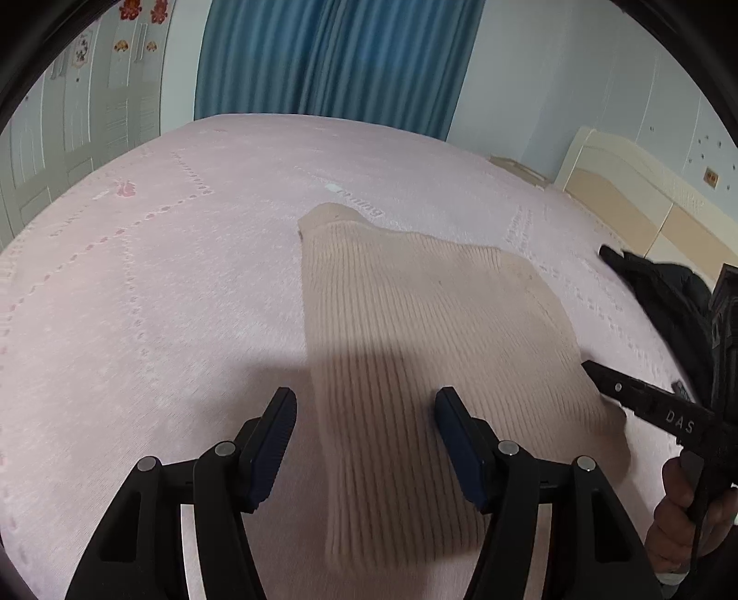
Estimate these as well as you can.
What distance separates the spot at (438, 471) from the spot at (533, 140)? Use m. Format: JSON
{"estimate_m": 2.667}
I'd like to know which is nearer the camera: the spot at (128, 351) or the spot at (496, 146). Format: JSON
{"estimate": "spot at (128, 351)"}
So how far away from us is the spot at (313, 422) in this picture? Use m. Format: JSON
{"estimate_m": 0.152}
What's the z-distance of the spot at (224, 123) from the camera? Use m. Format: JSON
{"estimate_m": 0.811}
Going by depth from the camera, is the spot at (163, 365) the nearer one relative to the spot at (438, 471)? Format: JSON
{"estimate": false}
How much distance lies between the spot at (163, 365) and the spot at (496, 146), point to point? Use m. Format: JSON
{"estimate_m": 2.525}
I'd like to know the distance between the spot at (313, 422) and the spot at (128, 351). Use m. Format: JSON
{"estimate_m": 0.147}
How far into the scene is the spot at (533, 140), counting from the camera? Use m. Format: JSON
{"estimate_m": 1.722}
